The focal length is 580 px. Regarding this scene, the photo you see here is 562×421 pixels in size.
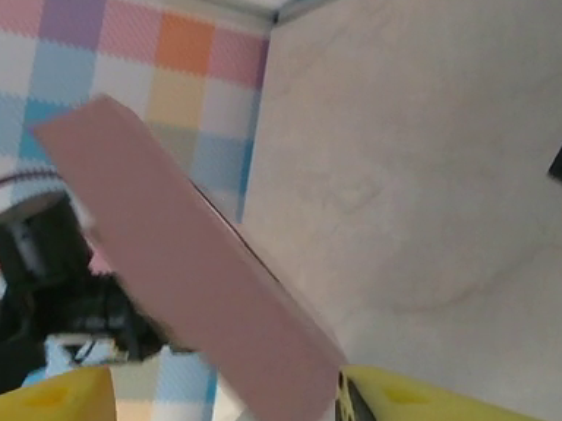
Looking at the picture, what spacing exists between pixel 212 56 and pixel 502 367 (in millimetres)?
641

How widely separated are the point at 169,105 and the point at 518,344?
0.614 m

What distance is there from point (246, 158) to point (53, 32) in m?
0.357

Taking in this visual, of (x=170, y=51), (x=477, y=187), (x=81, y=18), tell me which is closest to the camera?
(x=477, y=187)

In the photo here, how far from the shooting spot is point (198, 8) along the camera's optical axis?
871 mm

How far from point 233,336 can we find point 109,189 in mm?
63

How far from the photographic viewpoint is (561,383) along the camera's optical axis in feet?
1.334

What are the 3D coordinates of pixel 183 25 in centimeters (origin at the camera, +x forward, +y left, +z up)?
(87.6, 15.2, 29.0)

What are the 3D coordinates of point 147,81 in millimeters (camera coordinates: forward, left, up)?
(856, 205, 199)

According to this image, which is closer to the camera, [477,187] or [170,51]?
[477,187]

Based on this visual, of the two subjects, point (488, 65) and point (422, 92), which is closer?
point (488, 65)

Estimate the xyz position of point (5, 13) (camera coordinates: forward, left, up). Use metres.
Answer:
(0.753, 0.386, 0.276)

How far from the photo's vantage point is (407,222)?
55.6cm

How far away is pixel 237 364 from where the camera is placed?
177mm

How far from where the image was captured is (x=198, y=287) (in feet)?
0.602

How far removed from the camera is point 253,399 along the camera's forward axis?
175 millimetres

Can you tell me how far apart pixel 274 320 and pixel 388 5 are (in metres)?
0.521

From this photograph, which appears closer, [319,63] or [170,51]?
[319,63]

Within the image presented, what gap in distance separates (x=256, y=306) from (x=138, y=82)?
0.732 metres

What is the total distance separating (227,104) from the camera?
3.022 feet

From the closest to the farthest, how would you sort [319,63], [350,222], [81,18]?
[350,222] → [319,63] → [81,18]

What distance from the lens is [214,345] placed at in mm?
178

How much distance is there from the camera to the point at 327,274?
2.180 feet
